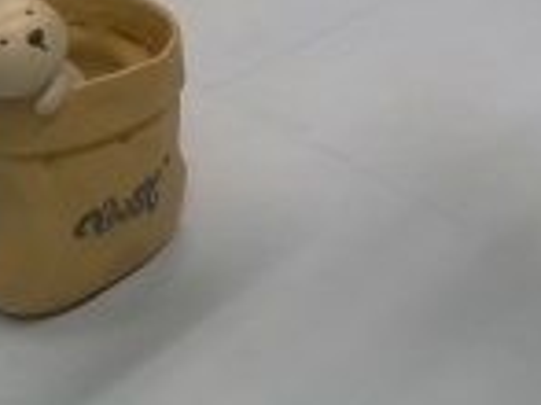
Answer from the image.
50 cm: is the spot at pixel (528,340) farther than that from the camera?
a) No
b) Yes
a) No
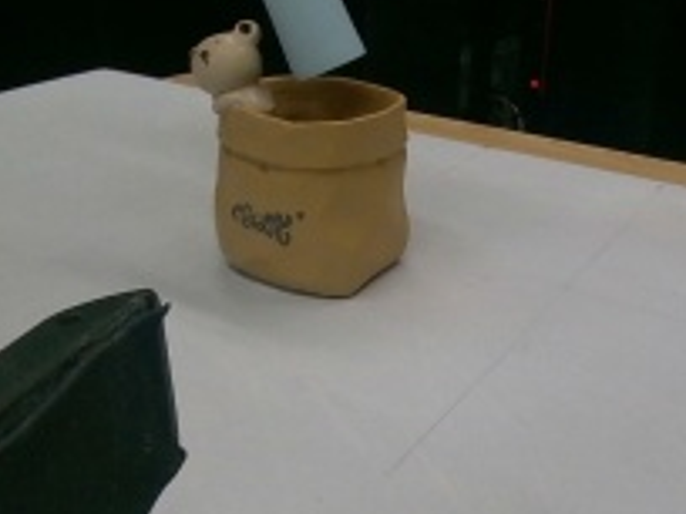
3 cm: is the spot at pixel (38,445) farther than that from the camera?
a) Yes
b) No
a) Yes
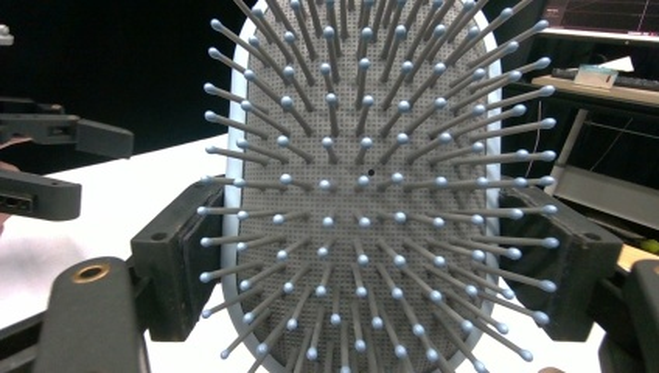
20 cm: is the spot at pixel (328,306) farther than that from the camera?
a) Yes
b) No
b) No
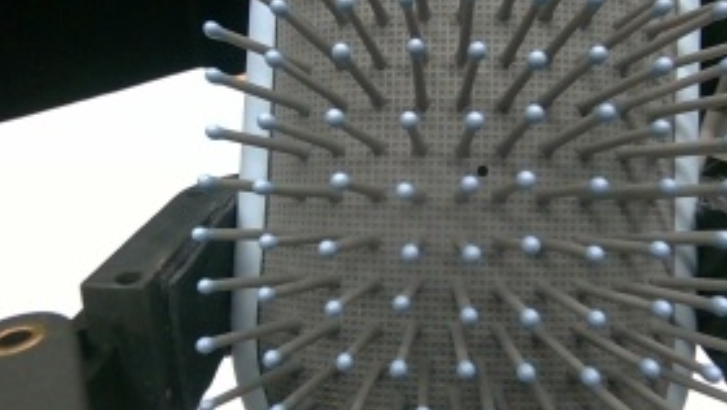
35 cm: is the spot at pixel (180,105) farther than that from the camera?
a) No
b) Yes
b) Yes
